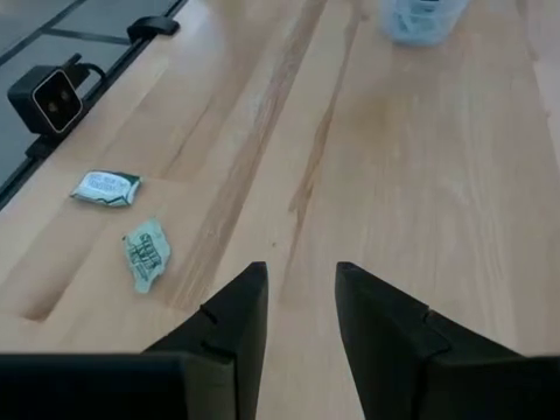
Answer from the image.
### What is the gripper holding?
The gripper isn't holding anything.

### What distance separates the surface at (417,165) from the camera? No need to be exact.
Around 0.32 m

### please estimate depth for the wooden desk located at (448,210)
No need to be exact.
Around 0.29 m

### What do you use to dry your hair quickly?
A hair dryer.

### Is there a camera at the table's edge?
Yes, on the left.

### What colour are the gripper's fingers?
The gripper's fingers are black.

